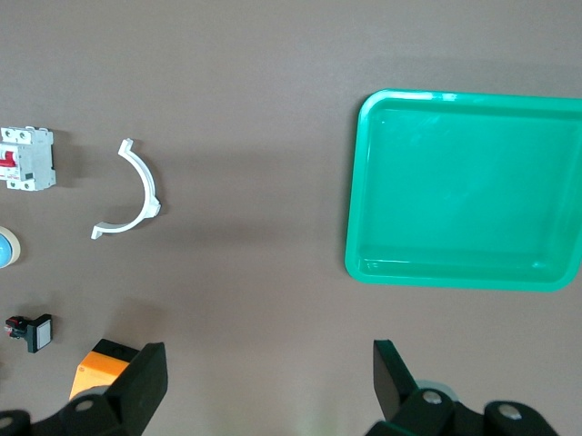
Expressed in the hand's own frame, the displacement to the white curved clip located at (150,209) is 186mm to the left, 35mm up and 336mm forward.
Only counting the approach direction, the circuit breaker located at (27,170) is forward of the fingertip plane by 294mm.
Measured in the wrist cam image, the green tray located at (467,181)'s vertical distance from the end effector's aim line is 75mm up.
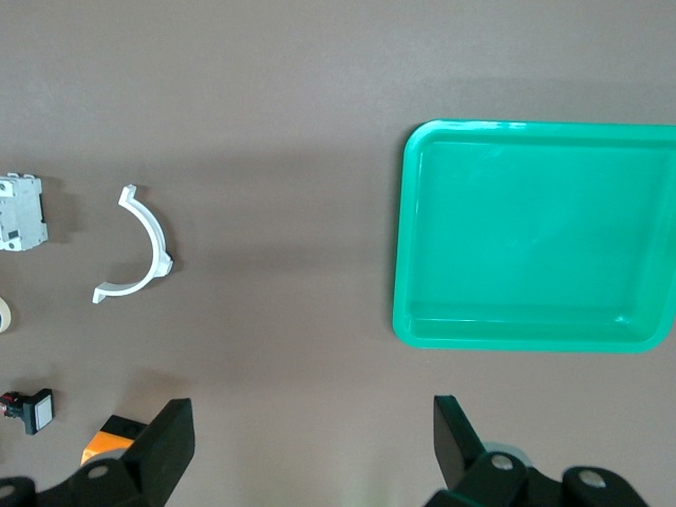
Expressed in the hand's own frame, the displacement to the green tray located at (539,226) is 247mm to the right, 56mm up and 320mm forward.
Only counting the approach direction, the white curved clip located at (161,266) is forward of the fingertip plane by 322mm.
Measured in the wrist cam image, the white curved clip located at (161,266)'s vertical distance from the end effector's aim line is 9mm up.
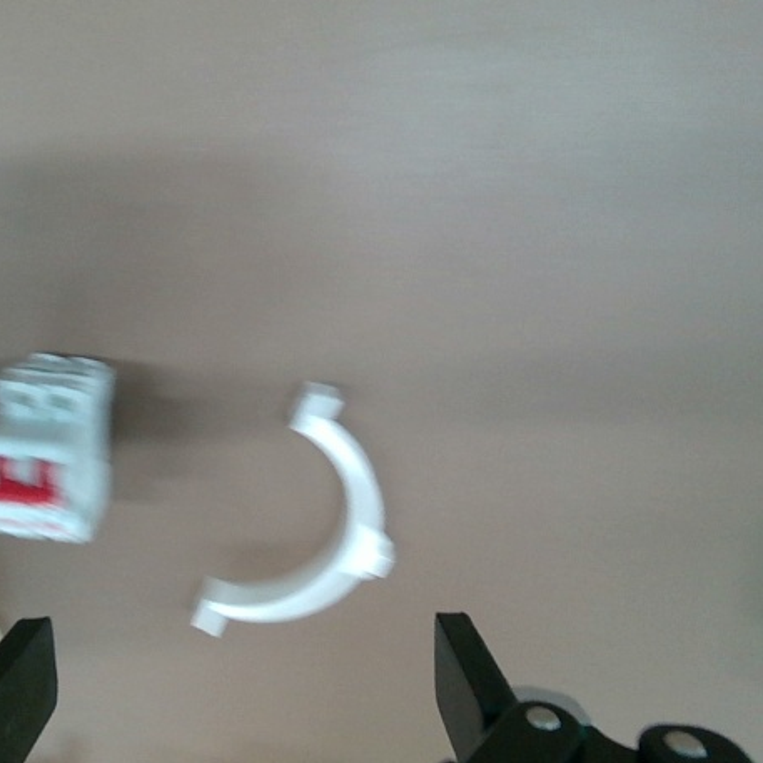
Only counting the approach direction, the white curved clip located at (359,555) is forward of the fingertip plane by 176mm.
